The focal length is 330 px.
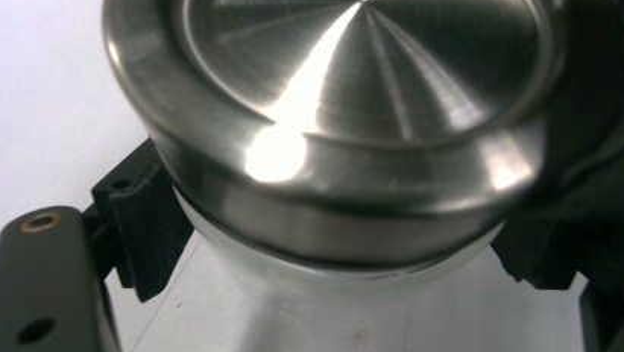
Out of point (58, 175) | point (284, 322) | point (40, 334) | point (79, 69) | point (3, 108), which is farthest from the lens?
point (79, 69)

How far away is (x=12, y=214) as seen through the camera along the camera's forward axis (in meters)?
0.177

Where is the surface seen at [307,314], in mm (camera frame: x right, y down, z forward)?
(-2, 68, 161)

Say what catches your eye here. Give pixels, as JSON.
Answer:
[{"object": "metal container", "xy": [330, 296]}]

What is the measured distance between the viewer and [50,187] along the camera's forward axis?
0.186m

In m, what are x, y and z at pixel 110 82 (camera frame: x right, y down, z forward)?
(-0.140, -0.065, 0.226)

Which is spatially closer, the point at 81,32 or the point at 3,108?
the point at 3,108

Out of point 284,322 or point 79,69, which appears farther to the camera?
point 79,69

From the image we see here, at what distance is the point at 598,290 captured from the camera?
0.065 m

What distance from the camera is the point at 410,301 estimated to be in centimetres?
16.7

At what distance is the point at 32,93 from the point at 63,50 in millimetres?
42

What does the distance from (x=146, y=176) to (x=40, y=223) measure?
0.90 inches

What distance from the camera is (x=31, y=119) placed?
208 millimetres

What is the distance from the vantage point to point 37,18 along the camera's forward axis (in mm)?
254

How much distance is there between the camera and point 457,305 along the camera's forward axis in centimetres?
16.7

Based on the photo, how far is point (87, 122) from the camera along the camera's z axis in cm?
20.9

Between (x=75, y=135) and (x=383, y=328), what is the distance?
21.3cm

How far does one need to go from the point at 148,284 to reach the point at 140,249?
1.1 centimetres
